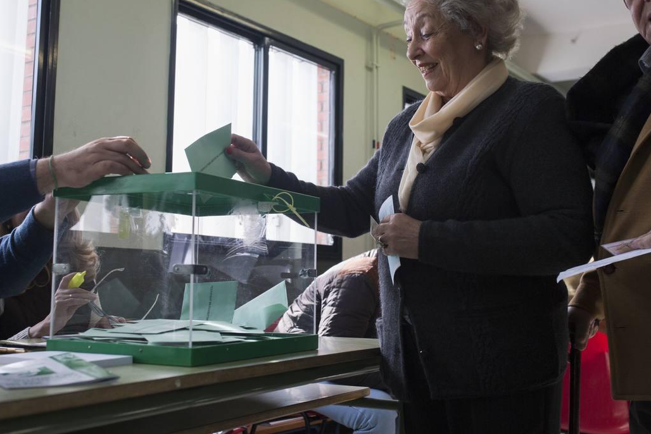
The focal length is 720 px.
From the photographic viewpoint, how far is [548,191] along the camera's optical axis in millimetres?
1222

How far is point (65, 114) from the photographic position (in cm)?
331

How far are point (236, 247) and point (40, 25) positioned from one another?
7.99 ft

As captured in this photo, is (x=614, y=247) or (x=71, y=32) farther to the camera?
(x=71, y=32)

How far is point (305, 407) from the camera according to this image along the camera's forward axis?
4.48ft

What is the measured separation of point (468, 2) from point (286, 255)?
0.62m

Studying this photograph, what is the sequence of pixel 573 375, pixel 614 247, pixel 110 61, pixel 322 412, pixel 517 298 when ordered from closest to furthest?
1. pixel 614 247
2. pixel 517 298
3. pixel 573 375
4. pixel 322 412
5. pixel 110 61

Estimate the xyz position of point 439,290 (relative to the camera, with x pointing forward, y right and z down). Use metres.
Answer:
(1.29, 0.20, 0.13)

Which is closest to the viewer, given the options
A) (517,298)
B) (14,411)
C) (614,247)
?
(14,411)

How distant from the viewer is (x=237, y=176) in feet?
5.11

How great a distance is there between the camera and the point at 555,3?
638 centimetres

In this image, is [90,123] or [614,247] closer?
[614,247]

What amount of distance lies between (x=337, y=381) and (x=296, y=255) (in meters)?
0.82

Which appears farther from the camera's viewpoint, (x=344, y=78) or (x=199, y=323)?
(x=344, y=78)

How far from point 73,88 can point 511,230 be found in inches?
106

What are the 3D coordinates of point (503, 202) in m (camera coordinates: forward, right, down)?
(1.28, 0.32, -0.03)

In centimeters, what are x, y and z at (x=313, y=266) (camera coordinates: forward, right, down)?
(153, -2, 11)

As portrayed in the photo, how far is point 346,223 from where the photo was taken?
1.62m

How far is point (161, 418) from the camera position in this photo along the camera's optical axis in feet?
3.78

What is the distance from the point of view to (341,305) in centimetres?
276

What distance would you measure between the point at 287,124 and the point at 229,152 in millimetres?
3610

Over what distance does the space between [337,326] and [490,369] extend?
60.9 inches

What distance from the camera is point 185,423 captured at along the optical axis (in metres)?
1.14
